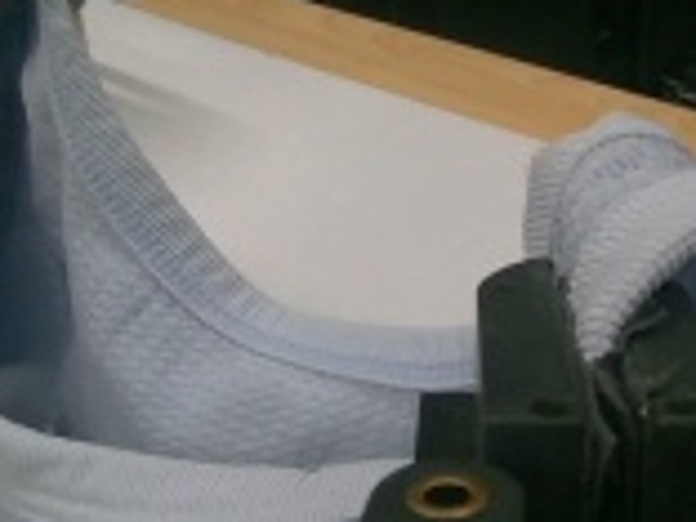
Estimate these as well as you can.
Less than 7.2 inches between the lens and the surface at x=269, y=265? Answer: nope
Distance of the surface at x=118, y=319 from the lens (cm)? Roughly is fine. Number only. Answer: 20
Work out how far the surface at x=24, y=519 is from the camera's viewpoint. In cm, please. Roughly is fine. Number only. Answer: 17
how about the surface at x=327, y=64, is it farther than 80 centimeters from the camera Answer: nope
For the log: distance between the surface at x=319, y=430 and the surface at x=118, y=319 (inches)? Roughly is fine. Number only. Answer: 2
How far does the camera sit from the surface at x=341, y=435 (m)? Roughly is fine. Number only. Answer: 0.18
